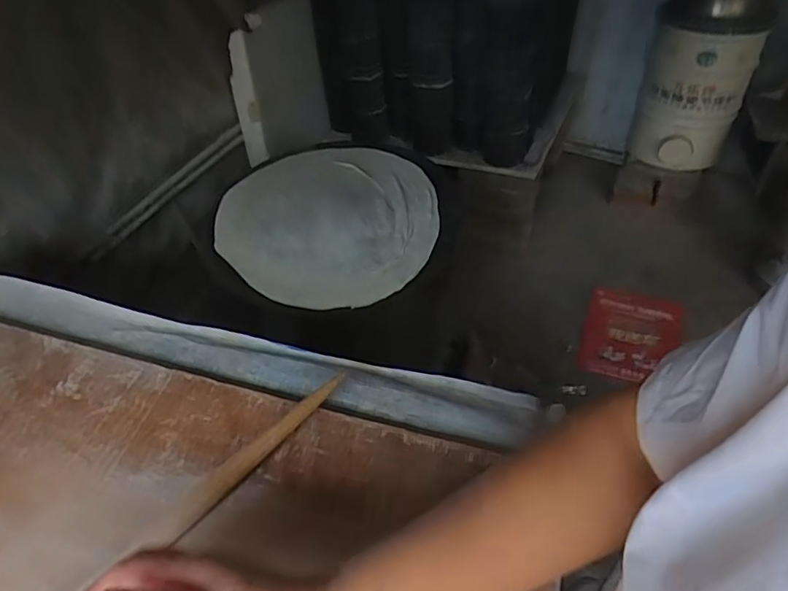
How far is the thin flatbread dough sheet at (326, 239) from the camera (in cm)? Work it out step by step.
Edge pixels: (214, 228), (439, 228)
True span ~ 34.6 cm
Apparent span = 439 - 214 = 225 px
Focal length ~ 540 px
Depth = focal length * true span / apparent span = 540 * 34.6 / 225 = 83.0 cm
